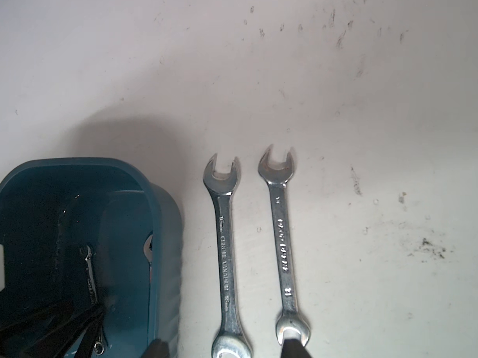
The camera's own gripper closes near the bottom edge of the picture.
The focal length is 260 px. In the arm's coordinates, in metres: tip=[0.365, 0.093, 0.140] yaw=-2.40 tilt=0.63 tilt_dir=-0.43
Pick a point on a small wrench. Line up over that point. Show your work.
Small wrench: pixel (90, 272)
Where the gripper would land: (265, 286)
Offset right in the image ≈ -0.173 m
Offset up in the image ≈ 0.004 m
Image right, in the arm's axes = (cos(yaw), sin(yaw)) = (cos(-2.40), sin(-2.40)) = (-0.737, -0.675)
Image up, in the arm's axes = (-sin(yaw), cos(yaw)) = (0.675, -0.737)
Move = offset right · image right + offset up · image up = -0.173 · (-0.737, -0.675) + 0.004 · (0.675, -0.737) = (0.130, 0.114) m
Target = tip + move = (0.365, 0.093) + (0.130, 0.114) = (0.495, 0.207) m
Length of the move = √(0.130² + 0.114²) = 0.173 m
Lined up before the move (within 0.02 m)? 0.173 ≥ 0.02, so no
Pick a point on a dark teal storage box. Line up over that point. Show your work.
Dark teal storage box: pixel (167, 230)
Where the gripper would land: (265, 286)
Offset right in the image ≈ -0.065 m
Offset up in the image ≈ 0.042 m
Image right, in the arm's axes = (cos(yaw), sin(yaw)) = (cos(-2.40), sin(-2.40)) = (-0.737, -0.675)
Image up, in the arm's axes = (-sin(yaw), cos(yaw)) = (0.675, -0.737)
Move = offset right · image right + offset up · image up = -0.065 · (-0.737, -0.675) + 0.042 · (0.675, -0.737) = (0.076, 0.013) m
Target = tip + move = (0.365, 0.093) + (0.076, 0.013) = (0.441, 0.106) m
Length of the move = √(0.076² + 0.013²) = 0.077 m
Lined up before the move (within 0.02 m)? 0.077 ≥ 0.02, so no
